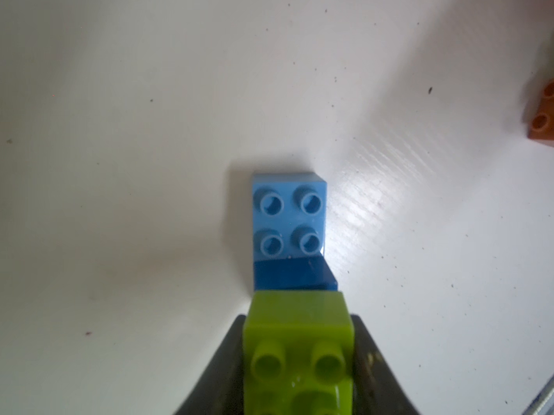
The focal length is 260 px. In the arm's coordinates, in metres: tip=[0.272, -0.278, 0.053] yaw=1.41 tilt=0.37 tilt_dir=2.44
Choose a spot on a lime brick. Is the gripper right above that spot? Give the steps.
Lime brick: pixel (298, 331)
Where the gripper would land: (298, 327)
Offset right in the image ≈ -0.003 m
Offset up in the image ≈ 0.015 m
Image right, in the arm's axes = (cos(yaw), sin(yaw)) = (cos(1.41), sin(1.41)) = (0.160, 0.987)
Image up, in the arm's axes = (-sin(yaw), cos(yaw)) = (-0.987, 0.160)
Move = offset right × image right + offset up × image up = -0.003 × (0.160, 0.987) + 0.015 × (-0.987, 0.160) = (-0.015, -0.001) m
Goal = tip + move = (0.272, -0.278) + (-0.015, -0.001) = (0.257, -0.279) m
Length of the move = √((-0.015)² + (-0.001)²) = 0.015 m
Lined up (within 0.02 m)? 0.015 < 0.02, so yes
